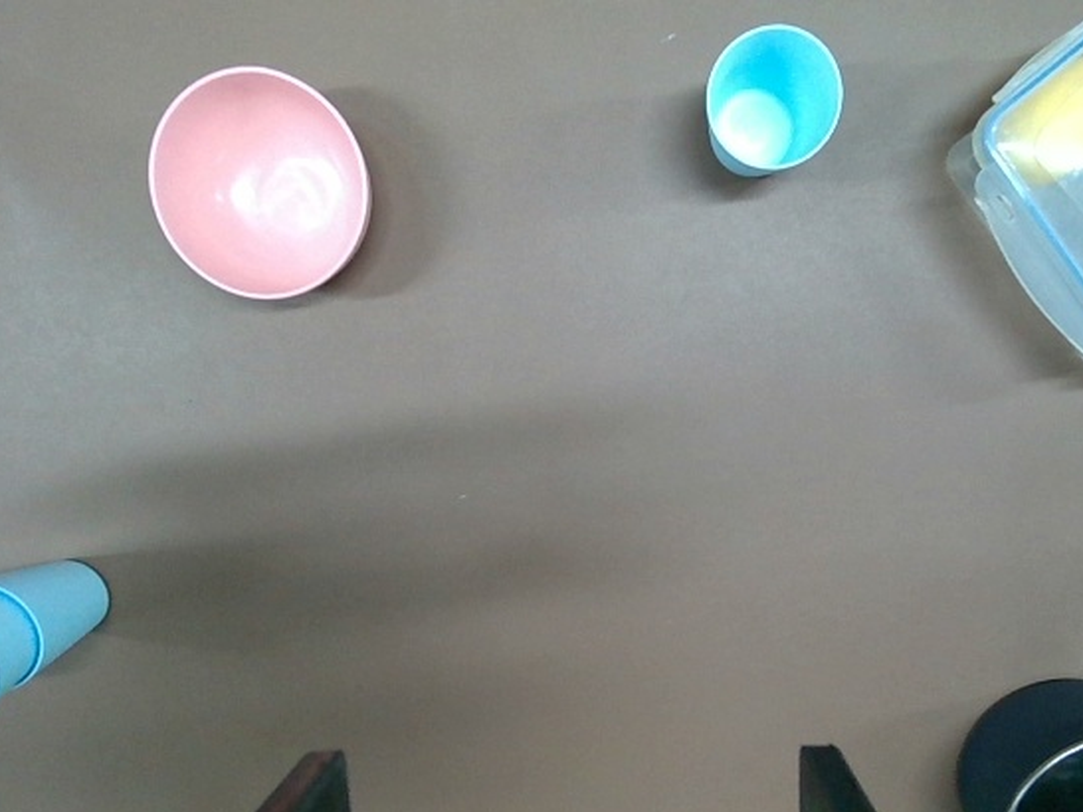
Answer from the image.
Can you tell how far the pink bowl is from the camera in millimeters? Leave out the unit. 496
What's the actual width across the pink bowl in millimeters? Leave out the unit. 131
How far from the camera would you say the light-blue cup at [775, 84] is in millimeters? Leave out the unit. 484
